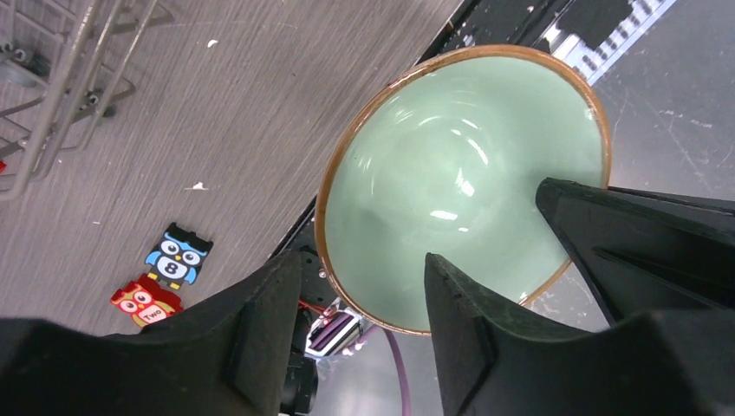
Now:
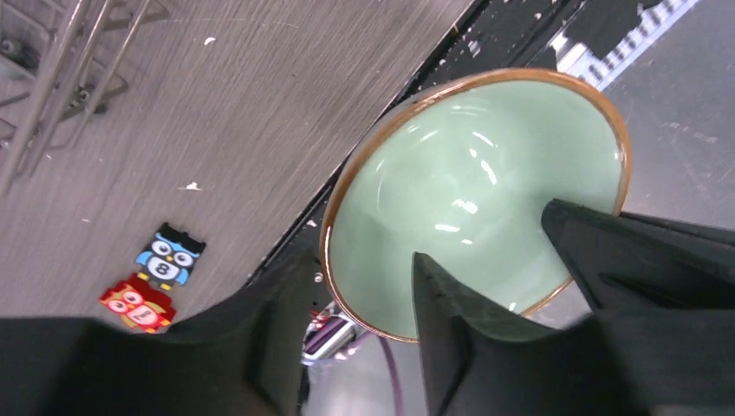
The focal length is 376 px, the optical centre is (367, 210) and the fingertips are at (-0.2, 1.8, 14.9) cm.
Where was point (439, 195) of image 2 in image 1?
[431, 181]
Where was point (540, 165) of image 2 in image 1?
[527, 143]
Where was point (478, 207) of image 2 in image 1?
[472, 191]
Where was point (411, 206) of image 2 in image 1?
[405, 194]
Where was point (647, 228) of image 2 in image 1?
[637, 199]
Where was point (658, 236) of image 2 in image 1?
[648, 205]
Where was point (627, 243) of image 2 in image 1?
[619, 215]
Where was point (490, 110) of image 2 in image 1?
[468, 91]
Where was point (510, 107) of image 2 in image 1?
[486, 87]
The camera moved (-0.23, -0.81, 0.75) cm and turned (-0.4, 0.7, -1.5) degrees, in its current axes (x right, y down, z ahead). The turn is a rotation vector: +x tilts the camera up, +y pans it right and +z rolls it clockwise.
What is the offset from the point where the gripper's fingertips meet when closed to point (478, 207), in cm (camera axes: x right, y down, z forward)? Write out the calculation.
Same point in image 1: (472, 191)
Lens distortion: small
Corrected for the turn = (472, 191) rotated by (0.4, -0.7, 1.5) degrees = (468, 191)
Parallax in y = 191 - 207 = -16 px
Pixels from centre = 191 - 210 = -19 px
Depth = (focal length * move down - pixels from centre * move ahead) / parallax = (376 * (-0.81) - (-19) * 0.75) / (-16) = (-304.56 - (-14.25)) / (-16) = -290.31 / (-16) = 18.1 cm
Right of the camera = (x - centre x) * depth / focal length = (478 - 367) * 18.1 / 376 = 5.3 cm
Down from the camera = (y - centre y) * depth / focal length = (207 - 210) * 18.1 / 376 = -0.1 cm
Offset = (right, down, depth) - fingertips = (5.3, -0.1, 18.1) - (-0.2, 1.8, 14.9) = (5.5, -1.9, 3.2) cm
Between the fingers? no
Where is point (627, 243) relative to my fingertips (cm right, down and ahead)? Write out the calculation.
Same point in image 1: (619, 215)
Lens distortion: small
Corrected for the turn = (619, 215) rotated by (0.4, -0.7, 1.5) degrees = (612, 219)
Parallax in y = 219 - 243 = -24 px
Pixels from centre = 219 - 210 = 9 px
Depth = (focal length * move down - pixels from centre * move ahead) / parallax = (376 * (-0.81) - 9 * 0.75) / (-24) = (-304.56 - 6.75) / (-24) = -311.31 / (-24) = 13.0 cm
Right of the camera = (x - centre x) * depth / focal length = (627 - 367) * 13.0 / 376 = 9.0 cm
Down from the camera = (y - centre y) * depth / focal length = (243 - 210) * 13.0 / 376 = 1.1 cm
Offset = (right, down, depth) - fingertips = (9.0, 1.1, 13.0) - (-0.2, 1.8, 14.9) = (9.2, -0.7, -1.9) cm
Between the fingers? no
